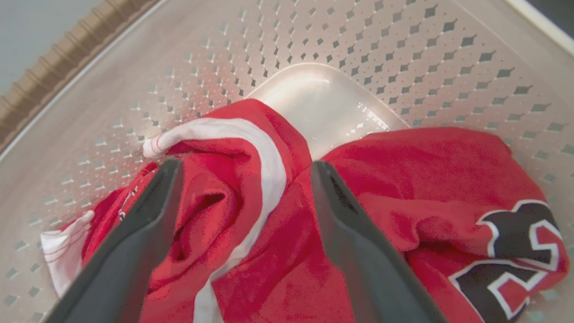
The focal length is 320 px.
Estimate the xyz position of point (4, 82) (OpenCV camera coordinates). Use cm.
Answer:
(-25.5, -7.2, 24.9)

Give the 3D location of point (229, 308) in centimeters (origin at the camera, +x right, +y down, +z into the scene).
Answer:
(-3.2, 8.2, 17.7)

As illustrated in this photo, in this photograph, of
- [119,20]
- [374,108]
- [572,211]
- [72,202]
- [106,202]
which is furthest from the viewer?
[374,108]

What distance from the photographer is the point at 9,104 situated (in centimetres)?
8.9

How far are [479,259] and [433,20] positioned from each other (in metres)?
0.134

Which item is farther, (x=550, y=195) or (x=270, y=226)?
(x=550, y=195)

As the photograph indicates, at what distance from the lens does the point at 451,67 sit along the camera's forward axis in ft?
0.684

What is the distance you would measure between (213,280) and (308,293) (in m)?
0.052

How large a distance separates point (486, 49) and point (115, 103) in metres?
0.194

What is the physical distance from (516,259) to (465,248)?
0.083 ft

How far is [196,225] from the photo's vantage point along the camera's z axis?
0.166 metres

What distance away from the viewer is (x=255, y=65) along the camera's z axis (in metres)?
0.211

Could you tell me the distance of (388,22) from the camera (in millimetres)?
203

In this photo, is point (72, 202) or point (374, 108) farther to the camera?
point (374, 108)

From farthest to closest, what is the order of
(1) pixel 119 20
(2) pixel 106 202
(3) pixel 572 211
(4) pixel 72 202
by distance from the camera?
(3) pixel 572 211 > (2) pixel 106 202 > (4) pixel 72 202 > (1) pixel 119 20

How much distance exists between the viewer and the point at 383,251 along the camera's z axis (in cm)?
7.6

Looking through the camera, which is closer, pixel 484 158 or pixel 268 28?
pixel 268 28

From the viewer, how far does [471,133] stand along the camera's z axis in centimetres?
22.5

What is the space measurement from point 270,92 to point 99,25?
16.7 centimetres

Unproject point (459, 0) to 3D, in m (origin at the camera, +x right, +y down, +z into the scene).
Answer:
(0.087, -0.082, 0.171)

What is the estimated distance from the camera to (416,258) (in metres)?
0.190

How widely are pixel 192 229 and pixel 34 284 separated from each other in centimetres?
7.9

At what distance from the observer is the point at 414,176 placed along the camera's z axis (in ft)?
0.697
